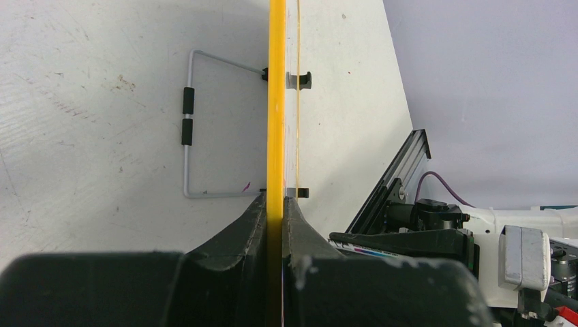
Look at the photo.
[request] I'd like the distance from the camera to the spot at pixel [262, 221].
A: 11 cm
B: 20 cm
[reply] A
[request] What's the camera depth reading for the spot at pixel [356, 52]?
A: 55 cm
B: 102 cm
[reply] A
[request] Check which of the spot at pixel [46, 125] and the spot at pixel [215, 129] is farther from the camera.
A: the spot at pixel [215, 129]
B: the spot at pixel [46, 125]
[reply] A
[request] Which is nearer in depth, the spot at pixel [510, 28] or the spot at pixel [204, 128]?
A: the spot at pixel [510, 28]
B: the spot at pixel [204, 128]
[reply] B
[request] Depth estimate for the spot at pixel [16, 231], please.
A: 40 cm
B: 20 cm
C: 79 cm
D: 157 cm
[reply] B
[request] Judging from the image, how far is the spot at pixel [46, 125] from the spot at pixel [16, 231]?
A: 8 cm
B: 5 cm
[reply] A
